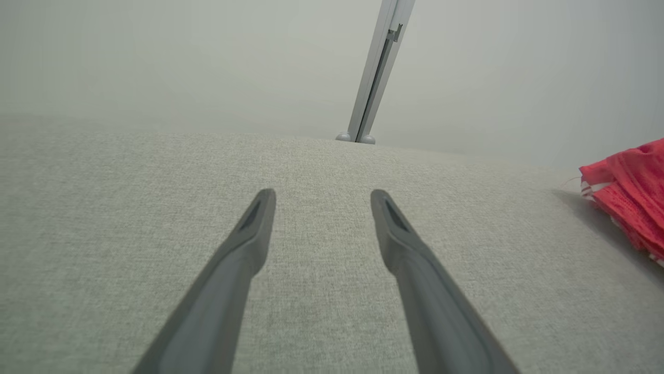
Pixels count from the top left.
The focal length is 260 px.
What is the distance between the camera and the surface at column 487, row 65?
I'd estimate 60.7 centimetres.

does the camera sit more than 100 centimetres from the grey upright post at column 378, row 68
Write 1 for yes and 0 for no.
0

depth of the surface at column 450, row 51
Around 57.8 centimetres.

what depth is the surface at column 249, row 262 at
I'd estimate 7.6 centimetres.

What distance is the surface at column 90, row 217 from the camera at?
16.8 centimetres or so.

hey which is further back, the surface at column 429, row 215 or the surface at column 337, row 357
That would be the surface at column 429, row 215.

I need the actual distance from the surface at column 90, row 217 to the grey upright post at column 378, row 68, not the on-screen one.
Looks like 58.8 centimetres.

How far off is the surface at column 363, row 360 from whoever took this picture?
The camera is 13.1 centimetres from the surface at column 363, row 360.

